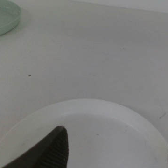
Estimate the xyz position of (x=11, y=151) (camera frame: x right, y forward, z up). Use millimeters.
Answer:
(-74, 231, -70)

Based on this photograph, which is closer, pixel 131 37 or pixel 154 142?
pixel 154 142

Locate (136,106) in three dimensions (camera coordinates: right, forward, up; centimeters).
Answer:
(7.4, 29.4, -3.2)

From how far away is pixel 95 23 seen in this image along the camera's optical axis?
0.502 meters

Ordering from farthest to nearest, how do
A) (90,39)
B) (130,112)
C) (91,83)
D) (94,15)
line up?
(94,15), (90,39), (91,83), (130,112)

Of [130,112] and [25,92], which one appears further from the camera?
[25,92]

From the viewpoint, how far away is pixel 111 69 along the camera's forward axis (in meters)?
0.361

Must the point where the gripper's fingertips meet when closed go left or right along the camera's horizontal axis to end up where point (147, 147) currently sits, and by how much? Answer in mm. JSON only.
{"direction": "right", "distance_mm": 52}

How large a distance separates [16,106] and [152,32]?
0.337 metres

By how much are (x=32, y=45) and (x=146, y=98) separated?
9.46 inches

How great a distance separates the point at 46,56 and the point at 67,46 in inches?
2.04

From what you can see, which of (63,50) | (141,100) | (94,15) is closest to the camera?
(141,100)

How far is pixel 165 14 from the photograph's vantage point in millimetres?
551

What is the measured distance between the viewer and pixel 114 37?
17.74 inches

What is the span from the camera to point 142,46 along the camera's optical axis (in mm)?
424

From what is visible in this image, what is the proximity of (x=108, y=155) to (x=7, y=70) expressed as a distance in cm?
21.7

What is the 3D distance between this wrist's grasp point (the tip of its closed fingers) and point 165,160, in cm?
12.6

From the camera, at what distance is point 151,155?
227 millimetres

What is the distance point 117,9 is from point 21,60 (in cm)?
32.1

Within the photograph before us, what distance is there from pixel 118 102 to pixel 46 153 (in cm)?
22.2

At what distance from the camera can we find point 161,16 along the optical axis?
0.541 metres

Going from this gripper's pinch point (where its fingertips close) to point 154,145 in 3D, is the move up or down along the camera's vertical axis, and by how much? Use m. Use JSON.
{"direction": "down", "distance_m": 0.038}

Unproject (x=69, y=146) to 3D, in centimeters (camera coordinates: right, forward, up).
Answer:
(-1.6, 23.9, -6.9)

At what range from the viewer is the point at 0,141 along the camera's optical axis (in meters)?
0.252

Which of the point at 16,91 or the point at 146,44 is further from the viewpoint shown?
the point at 146,44

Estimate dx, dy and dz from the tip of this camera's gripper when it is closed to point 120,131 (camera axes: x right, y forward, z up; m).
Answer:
(0.023, 0.135, -0.026)

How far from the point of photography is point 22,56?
0.388 metres
